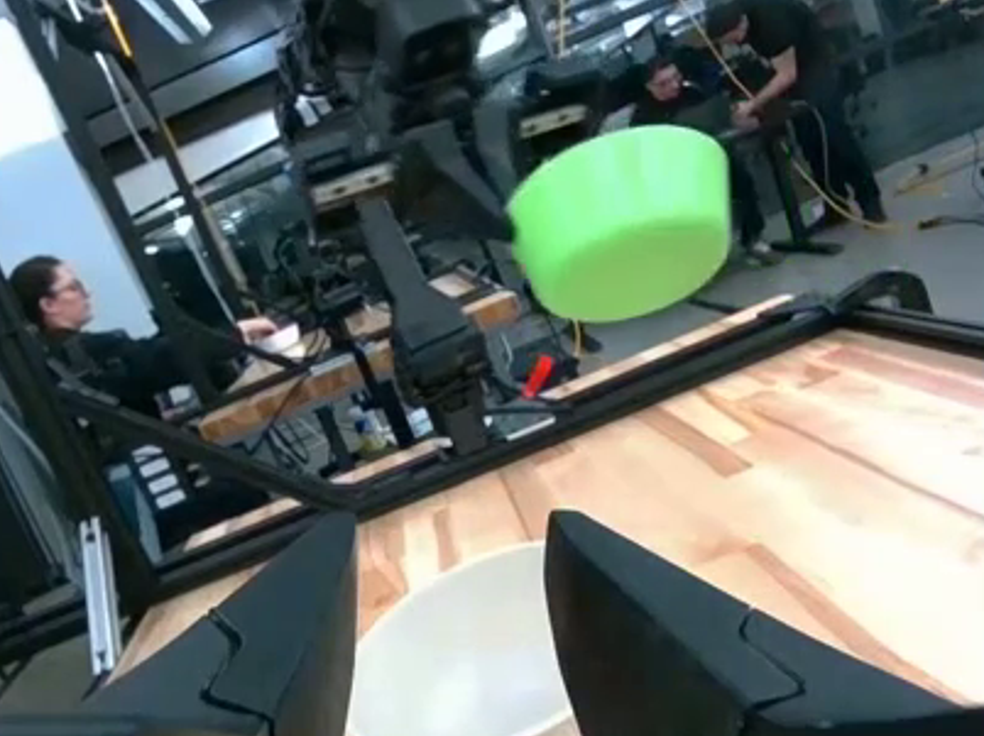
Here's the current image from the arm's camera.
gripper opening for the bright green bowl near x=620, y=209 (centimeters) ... 10
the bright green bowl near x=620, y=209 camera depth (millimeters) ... 351
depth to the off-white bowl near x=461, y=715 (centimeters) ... 40
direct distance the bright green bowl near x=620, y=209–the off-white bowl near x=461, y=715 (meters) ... 0.25
